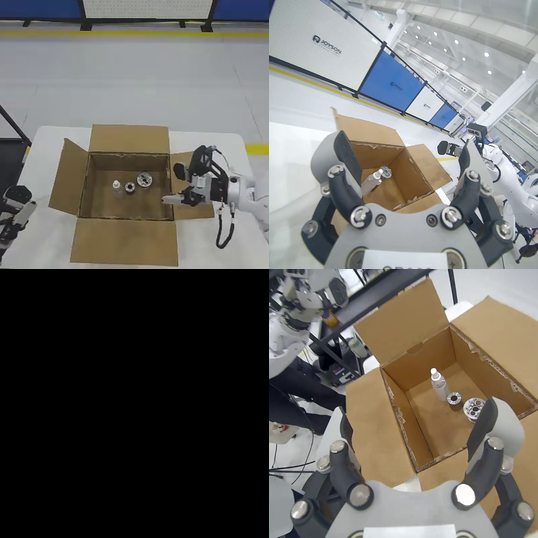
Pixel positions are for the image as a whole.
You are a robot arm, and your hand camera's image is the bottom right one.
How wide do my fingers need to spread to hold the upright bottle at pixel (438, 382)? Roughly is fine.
Something like 4 cm.

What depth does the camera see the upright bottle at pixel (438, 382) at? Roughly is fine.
The depth is 36 cm.

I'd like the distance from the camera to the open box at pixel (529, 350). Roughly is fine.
Close to 26 cm.

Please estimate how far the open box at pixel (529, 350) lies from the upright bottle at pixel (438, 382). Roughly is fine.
Somewhere around 20 cm.

